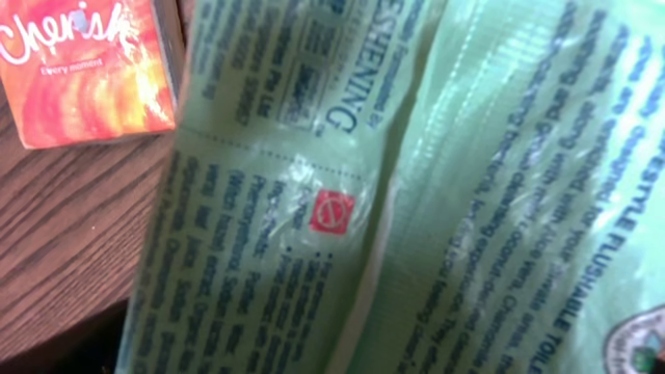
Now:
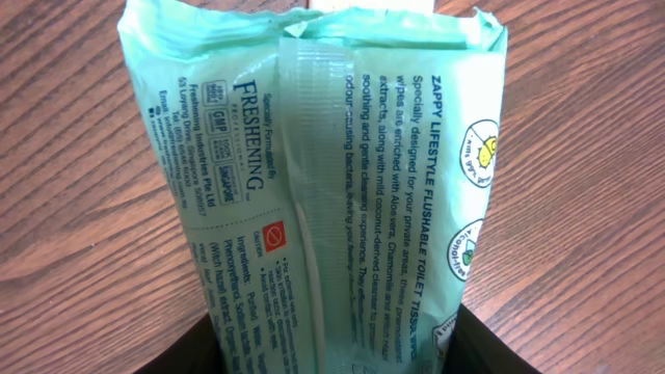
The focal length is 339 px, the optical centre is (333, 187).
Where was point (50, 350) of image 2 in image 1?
out of view
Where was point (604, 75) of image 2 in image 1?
out of view
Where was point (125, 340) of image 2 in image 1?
out of view
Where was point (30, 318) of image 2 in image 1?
out of view
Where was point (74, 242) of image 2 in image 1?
out of view
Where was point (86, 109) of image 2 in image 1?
out of view
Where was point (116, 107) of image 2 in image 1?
out of view
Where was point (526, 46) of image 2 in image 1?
out of view
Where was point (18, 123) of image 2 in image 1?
out of view
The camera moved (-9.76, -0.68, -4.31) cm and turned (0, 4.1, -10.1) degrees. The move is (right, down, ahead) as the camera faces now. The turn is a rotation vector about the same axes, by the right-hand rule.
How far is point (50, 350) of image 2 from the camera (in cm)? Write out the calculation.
Same point in image 1: out of view, so can't triangulate
Depth by eye ≈ 18.1 cm
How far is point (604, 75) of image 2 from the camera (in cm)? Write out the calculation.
Same point in image 1: out of view, so can't triangulate
Depth by eye ≈ 18.6 cm
